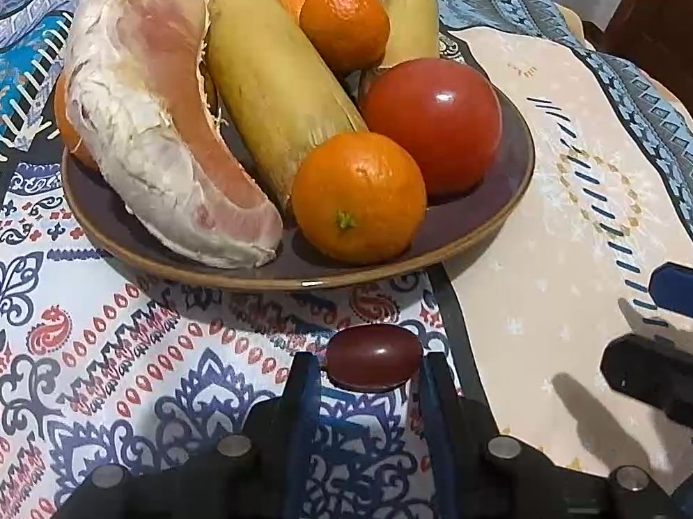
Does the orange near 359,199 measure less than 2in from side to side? Yes.
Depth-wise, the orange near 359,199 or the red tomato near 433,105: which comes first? That would be the orange.
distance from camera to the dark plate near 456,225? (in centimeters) 12.7cm or so.
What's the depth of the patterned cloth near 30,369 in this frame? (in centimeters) It's about 9.5cm away.
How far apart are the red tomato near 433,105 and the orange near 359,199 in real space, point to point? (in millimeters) Around 48mm.
